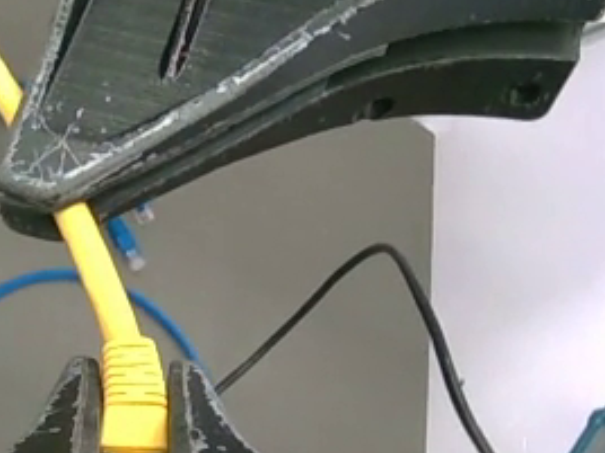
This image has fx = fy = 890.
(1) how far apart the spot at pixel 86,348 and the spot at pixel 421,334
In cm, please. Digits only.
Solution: 40.4
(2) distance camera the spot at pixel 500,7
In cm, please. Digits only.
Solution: 17.8
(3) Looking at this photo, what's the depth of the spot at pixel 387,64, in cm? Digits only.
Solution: 18.4
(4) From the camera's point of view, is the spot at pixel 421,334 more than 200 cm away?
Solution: No.
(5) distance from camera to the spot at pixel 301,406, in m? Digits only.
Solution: 0.741
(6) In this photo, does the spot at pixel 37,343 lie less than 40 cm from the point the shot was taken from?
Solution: No.
